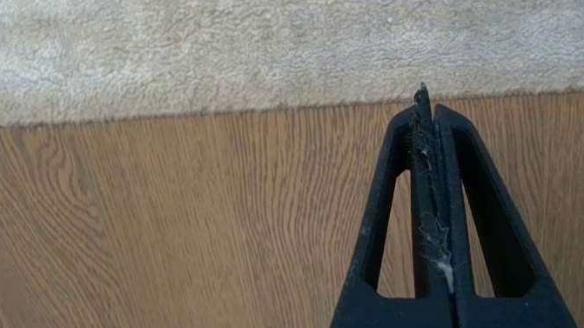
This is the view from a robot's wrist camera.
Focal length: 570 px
- Work out how far the spot at column 218, row 187 is from the camera's viewpoint. Measure in centimeters. Round it. Digits only.
= 51
- Work out how far the spot at column 124, row 153 is from the camera's viewpoint. Measure in centimeters. Round it. Digits only.
= 51
- Work out how far the spot at column 214, row 240 is from the camera's viewpoint. Measure in centimeters. Round it. Digits only.
= 54
